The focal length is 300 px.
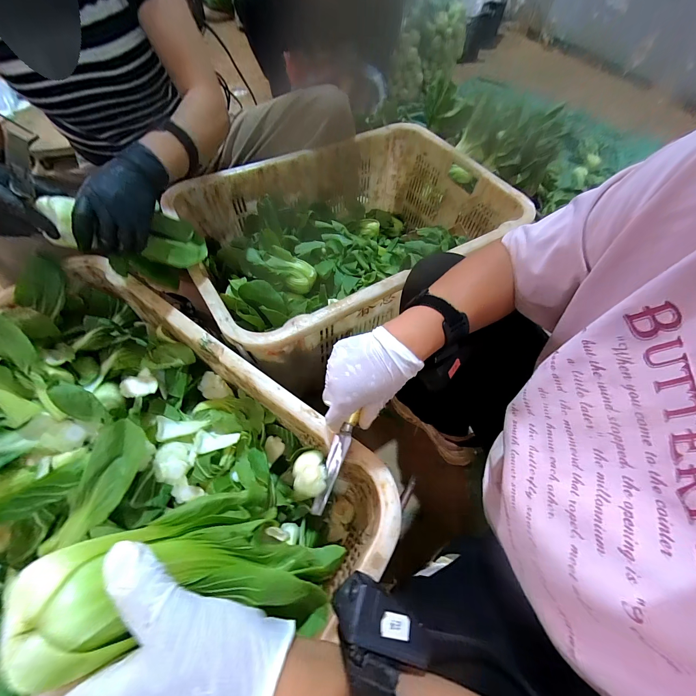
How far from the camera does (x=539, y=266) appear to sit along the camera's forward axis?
29.8 cm

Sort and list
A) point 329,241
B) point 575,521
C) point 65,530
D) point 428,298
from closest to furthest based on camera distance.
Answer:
1. point 575,521
2. point 428,298
3. point 65,530
4. point 329,241

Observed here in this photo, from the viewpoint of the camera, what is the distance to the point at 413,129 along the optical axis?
767mm

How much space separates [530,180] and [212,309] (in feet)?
3.475

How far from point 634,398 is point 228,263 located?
647 mm

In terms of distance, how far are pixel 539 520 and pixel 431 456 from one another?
492 millimetres

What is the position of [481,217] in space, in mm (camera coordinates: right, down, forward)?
(332, -325, 734)

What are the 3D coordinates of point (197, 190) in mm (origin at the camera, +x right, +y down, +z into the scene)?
(-318, -332, 622)

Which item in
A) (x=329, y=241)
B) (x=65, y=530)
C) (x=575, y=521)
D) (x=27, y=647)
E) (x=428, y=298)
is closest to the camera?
(x=27, y=647)

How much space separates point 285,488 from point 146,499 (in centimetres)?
19.6

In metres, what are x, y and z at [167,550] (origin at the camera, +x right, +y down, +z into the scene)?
(-0.112, 0.125, 0.182)

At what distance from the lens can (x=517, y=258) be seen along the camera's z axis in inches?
12.68

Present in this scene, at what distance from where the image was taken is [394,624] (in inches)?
7.53

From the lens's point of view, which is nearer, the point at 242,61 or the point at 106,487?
the point at 106,487

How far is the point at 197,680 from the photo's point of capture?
5.60 inches

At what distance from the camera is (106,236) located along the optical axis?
366 millimetres

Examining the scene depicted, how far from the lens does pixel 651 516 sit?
175 mm

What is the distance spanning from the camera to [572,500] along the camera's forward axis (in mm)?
213

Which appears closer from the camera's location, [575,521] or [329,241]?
[575,521]

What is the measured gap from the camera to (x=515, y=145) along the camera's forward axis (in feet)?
2.955

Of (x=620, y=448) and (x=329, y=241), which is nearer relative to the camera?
(x=620, y=448)

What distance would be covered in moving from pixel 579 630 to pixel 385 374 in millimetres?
216

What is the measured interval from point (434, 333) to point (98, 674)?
0.311 m
